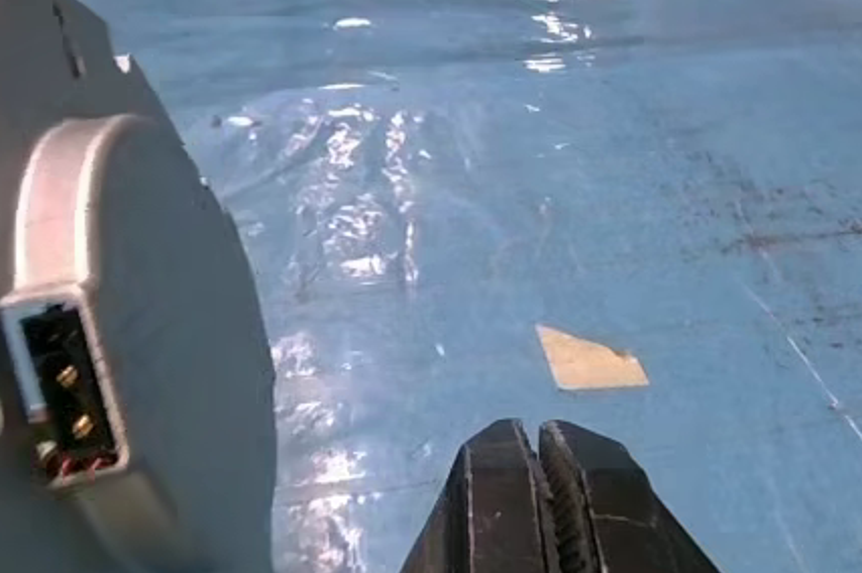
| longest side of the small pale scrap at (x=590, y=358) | 2.9 centimeters |
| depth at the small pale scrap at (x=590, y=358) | 22.1 centimeters |
